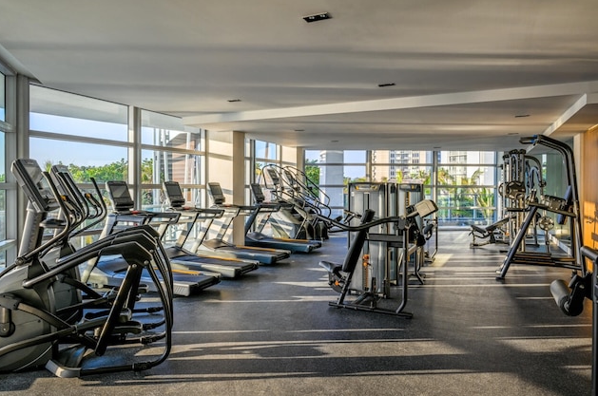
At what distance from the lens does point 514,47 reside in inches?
158

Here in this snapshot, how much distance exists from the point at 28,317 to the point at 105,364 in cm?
62

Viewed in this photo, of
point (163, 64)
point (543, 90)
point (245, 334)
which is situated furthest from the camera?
point (543, 90)

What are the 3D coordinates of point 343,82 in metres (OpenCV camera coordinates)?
(0.55, -1.44, 5.38)

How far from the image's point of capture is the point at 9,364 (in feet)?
9.74

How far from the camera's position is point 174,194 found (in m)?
6.67

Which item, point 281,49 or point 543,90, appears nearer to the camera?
point 281,49

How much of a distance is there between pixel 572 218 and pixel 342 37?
4139 mm

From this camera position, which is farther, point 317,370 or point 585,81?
point 585,81

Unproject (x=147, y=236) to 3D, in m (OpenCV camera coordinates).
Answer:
(-1.05, 0.27, 3.03)

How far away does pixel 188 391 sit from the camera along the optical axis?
2.77 meters

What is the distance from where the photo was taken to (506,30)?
11.7ft

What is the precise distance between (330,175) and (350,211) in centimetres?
851

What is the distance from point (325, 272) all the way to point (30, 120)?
15.1 ft

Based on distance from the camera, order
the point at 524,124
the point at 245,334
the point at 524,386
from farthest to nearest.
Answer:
the point at 524,124 → the point at 245,334 → the point at 524,386

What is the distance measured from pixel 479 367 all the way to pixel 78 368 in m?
2.81

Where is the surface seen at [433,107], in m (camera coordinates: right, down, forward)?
(1.97, -1.33, 6.38)

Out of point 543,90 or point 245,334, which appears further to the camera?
point 543,90

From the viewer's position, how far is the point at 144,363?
2967mm

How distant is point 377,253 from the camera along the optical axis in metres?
5.32

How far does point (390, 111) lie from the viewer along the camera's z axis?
6.71 meters

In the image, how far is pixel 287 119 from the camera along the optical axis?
7.53 meters

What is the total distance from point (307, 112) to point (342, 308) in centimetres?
356
